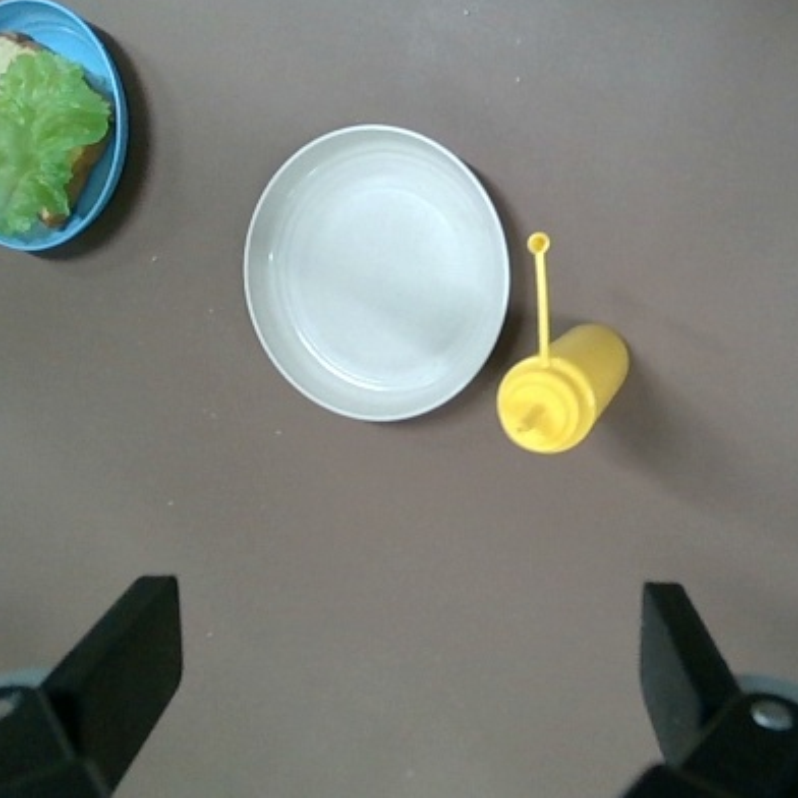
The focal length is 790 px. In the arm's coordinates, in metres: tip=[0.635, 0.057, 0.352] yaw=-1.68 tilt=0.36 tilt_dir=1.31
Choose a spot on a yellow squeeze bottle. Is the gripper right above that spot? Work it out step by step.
Yellow squeeze bottle: pixel (552, 395)
Where the gripper would land: (641, 372)
Error right in the image ≈ -0.021 m
Error up in the image ≈ 0.009 m, after correcting for the viewing angle (in raw pixels, the point is below the landing spot)
Image right, in the arm's axes = (cos(yaw), sin(yaw)) = (cos(-1.68), sin(-1.68)) = (-0.109, -0.994)
Image up, in the arm's axes = (-sin(yaw), cos(yaw)) = (0.994, -0.109)
Move = error right × image right + error up × image up = -0.021 × (-0.109, -0.994) + 0.009 × (0.994, -0.109) = (0.011, 0.020) m
Target = tip + move = (0.635, 0.057) + (0.011, 0.020) = (0.646, 0.077) m
Distance to move = √(0.011² + 0.020²) = 0.023 m
Lined up (within 0.02 m)? 0.023 ≥ 0.02, so no
